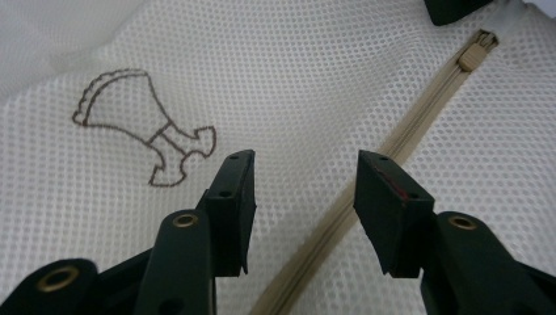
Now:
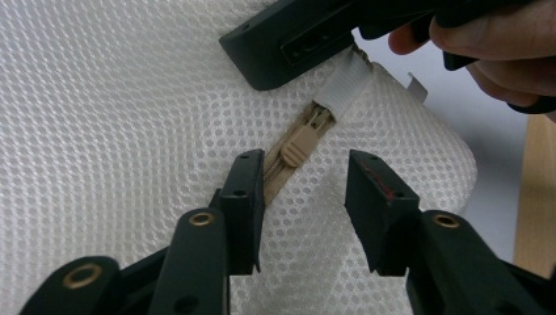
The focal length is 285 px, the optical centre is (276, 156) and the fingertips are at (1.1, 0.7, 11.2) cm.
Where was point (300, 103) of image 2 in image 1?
[471, 30]
